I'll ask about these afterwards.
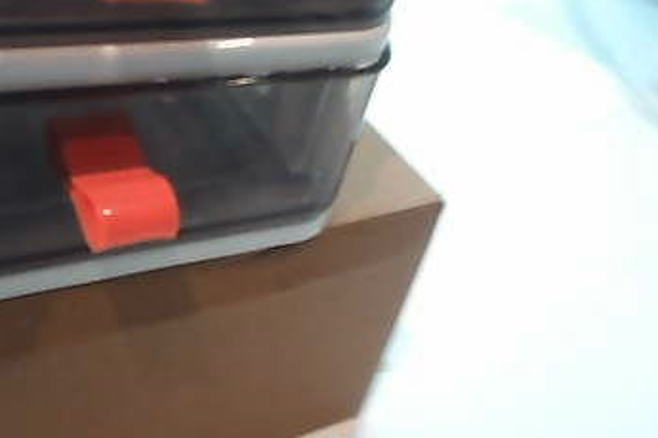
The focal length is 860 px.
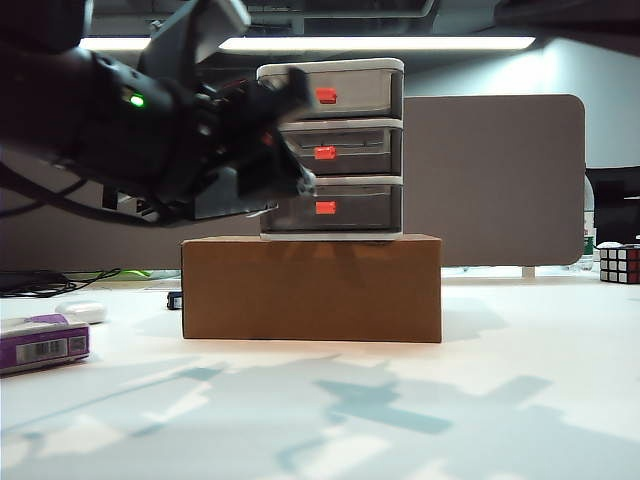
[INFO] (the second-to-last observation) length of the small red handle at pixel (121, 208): 1 inch
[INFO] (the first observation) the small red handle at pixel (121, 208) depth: 6 inches
